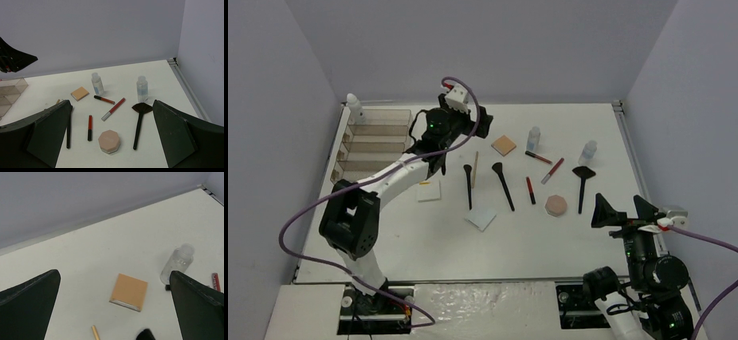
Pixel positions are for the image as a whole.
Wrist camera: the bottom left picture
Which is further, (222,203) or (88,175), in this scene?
(222,203)

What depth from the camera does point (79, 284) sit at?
15.86 inches

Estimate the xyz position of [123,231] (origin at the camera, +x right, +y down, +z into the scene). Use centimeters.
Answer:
(3.1, -6.7, 50.3)

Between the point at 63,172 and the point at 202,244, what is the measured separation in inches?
15.48

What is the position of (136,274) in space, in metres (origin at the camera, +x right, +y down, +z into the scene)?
(0.057, 0.042, 0.429)

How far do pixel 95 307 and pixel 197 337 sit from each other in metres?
0.297

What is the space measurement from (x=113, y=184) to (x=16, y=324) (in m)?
0.448

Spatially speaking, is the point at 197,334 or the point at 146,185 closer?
the point at 197,334

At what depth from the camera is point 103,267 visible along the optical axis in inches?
17.03

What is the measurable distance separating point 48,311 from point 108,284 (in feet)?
0.917

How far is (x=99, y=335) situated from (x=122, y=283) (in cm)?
11.2

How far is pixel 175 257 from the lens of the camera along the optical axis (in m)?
0.353

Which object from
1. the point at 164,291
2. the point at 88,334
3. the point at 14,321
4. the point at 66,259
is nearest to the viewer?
the point at 14,321

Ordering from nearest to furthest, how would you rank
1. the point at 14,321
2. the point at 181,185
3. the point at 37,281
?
the point at 14,321 < the point at 37,281 < the point at 181,185

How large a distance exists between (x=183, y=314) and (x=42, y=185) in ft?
1.235

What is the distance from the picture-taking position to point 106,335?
34.7 cm

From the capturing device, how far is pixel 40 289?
120mm

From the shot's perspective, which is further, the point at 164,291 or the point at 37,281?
the point at 164,291

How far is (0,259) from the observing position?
0.422 m

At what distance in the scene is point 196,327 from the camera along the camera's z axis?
0.098 m

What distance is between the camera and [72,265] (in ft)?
1.408

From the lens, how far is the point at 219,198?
673 mm

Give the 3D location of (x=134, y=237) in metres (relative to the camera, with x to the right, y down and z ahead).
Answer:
(0.060, -0.048, 0.492)
